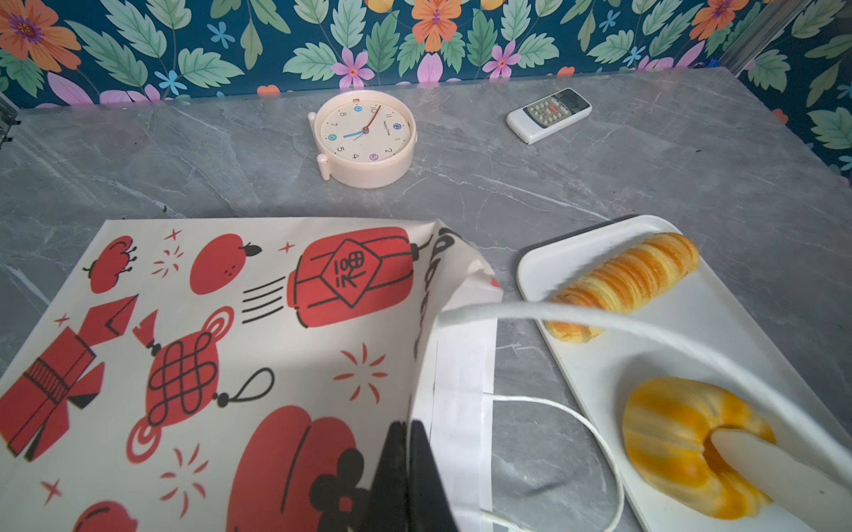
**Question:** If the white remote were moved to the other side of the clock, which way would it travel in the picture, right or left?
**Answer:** left

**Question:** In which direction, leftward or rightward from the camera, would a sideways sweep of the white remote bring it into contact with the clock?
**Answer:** leftward

